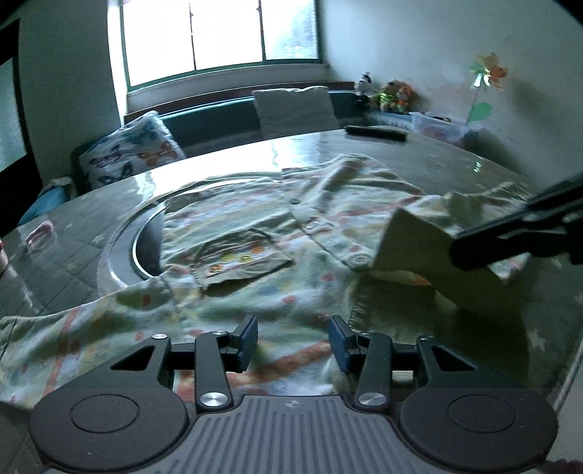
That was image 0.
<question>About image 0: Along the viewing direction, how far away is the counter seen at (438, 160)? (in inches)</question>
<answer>18.3</answer>
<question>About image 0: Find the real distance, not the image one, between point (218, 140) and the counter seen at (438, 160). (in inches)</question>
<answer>64.9</answer>
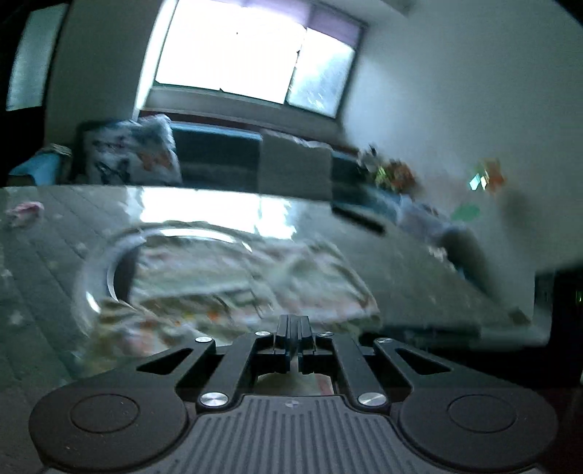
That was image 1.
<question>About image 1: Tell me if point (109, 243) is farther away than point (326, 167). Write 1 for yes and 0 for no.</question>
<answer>0</answer>
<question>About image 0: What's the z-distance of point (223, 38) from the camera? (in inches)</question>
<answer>78.3</answer>
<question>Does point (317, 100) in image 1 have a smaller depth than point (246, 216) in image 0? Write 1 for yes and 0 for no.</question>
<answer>0</answer>
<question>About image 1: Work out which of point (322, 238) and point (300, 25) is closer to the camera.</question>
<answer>point (322, 238)</answer>
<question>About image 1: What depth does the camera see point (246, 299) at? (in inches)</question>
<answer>12.8</answer>
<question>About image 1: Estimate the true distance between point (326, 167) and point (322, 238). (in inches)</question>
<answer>64.3</answer>
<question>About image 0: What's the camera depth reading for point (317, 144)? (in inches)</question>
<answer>22.4</answer>
